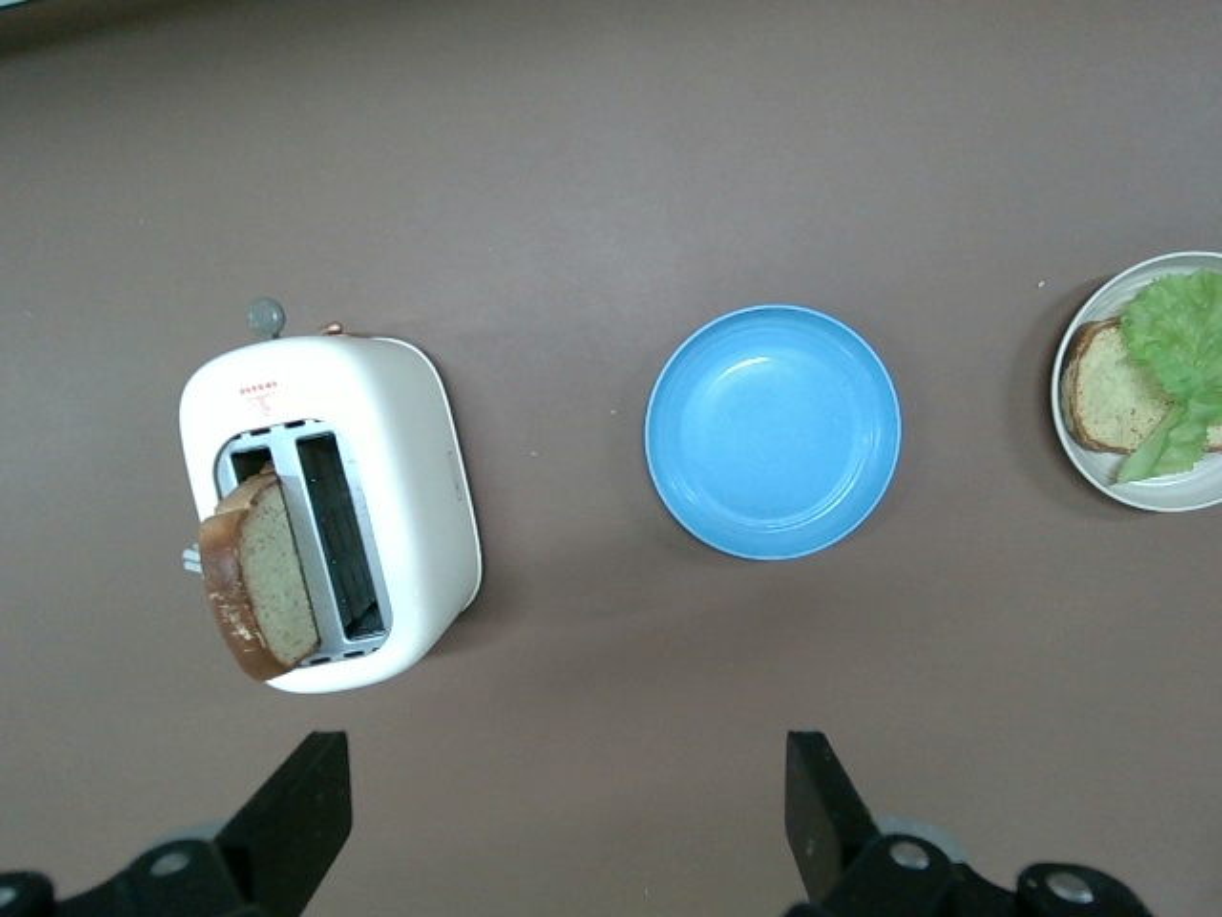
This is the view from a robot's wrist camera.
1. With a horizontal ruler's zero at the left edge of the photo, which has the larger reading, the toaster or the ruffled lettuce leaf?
The ruffled lettuce leaf.
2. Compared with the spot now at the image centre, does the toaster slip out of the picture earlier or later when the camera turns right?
Earlier.
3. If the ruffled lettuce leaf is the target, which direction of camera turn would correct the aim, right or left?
Right.
